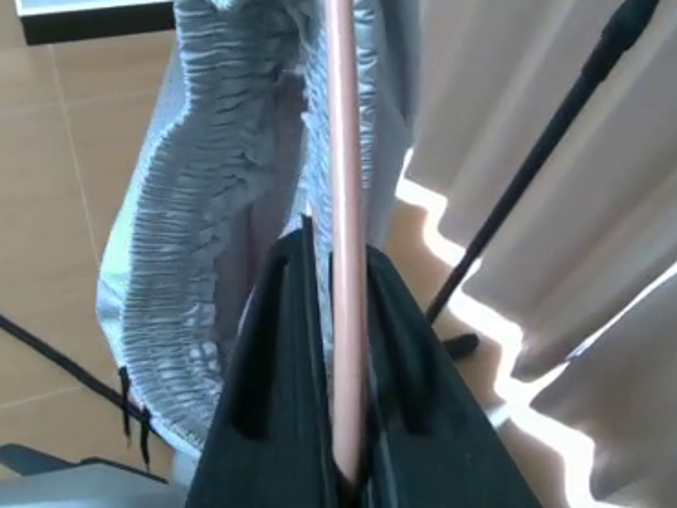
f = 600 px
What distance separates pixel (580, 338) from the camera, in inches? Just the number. 43.3
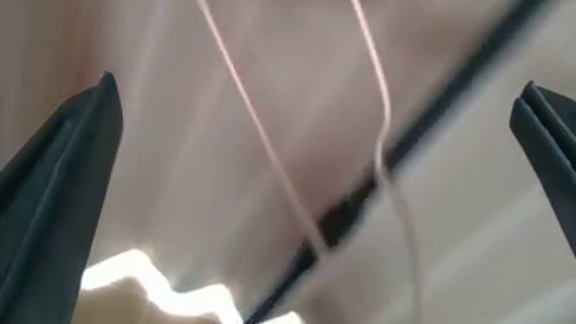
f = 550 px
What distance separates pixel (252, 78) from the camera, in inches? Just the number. 29.2
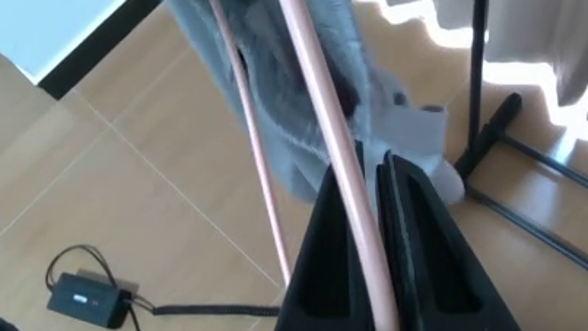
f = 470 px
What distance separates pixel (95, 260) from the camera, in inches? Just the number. 53.2
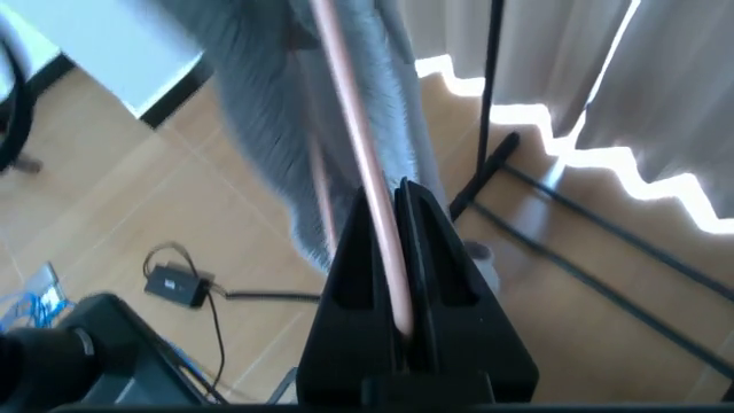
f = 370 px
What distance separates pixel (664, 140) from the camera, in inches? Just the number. 34.7
